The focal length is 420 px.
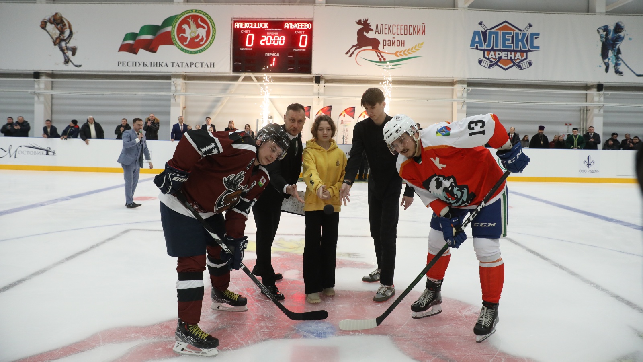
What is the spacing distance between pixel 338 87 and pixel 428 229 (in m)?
9.90

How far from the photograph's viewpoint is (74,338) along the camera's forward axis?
6.89 ft

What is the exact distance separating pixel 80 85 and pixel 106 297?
14.4 meters

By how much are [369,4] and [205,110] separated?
6.58 m

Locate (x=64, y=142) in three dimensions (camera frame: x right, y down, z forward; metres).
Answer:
(-6.59, -0.99, 10.86)

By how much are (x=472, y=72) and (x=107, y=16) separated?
11.4m

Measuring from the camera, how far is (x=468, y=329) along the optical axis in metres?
2.34

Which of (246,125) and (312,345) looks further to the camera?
(246,125)

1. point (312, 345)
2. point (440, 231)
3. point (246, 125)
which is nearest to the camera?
point (312, 345)

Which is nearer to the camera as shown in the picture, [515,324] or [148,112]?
[515,324]

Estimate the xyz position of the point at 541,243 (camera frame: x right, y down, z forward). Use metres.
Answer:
(2.28, 0.64, 4.38)

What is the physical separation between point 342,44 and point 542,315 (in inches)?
452

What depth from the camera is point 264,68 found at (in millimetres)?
12430

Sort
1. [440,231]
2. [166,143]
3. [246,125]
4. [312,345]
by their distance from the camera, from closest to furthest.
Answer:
[312,345] → [440,231] → [166,143] → [246,125]

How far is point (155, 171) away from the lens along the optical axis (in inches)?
449

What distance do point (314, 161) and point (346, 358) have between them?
47.5 inches

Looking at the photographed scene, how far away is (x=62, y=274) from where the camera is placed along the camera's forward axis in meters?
3.06

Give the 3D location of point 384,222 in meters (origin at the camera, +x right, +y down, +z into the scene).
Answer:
(0.41, 0.27, 2.76)

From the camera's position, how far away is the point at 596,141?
12211 mm

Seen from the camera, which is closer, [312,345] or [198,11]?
[312,345]

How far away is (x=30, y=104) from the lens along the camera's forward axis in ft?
48.3

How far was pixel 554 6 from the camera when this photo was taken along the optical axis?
14203mm

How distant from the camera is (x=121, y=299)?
2627mm
